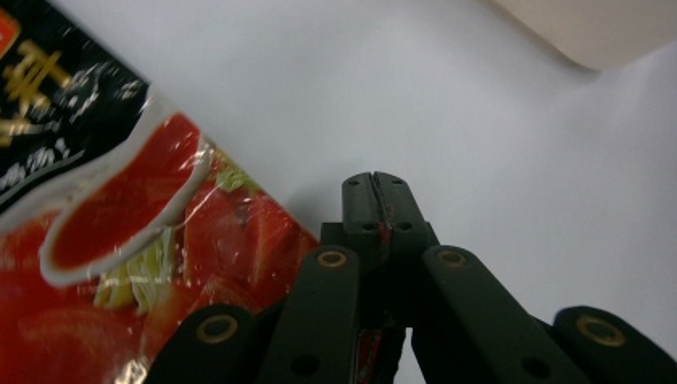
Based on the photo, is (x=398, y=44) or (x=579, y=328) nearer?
(x=579, y=328)

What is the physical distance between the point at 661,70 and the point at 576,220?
0.100 metres

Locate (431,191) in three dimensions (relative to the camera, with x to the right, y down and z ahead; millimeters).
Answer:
(35, 0, 132)

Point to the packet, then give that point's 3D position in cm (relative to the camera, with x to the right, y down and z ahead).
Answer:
(118,217), at (-5.1, 0.6, 8.0)

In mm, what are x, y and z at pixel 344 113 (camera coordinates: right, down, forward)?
(2, -30, 134)

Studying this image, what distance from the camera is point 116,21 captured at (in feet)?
0.420

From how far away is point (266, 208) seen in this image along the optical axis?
0.086 m

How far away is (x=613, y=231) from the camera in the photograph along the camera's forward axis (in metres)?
0.141

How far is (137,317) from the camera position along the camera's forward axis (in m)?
0.078

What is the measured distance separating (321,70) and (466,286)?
10.3cm

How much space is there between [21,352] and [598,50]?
212mm

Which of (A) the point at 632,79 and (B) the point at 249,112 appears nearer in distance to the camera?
(B) the point at 249,112

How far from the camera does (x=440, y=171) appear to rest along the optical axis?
134 mm

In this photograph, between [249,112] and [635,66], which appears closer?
[249,112]

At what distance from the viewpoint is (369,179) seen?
0.331ft

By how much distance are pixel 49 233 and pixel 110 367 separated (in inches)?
1.27

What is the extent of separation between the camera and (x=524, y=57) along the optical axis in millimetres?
158

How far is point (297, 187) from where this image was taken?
123 mm
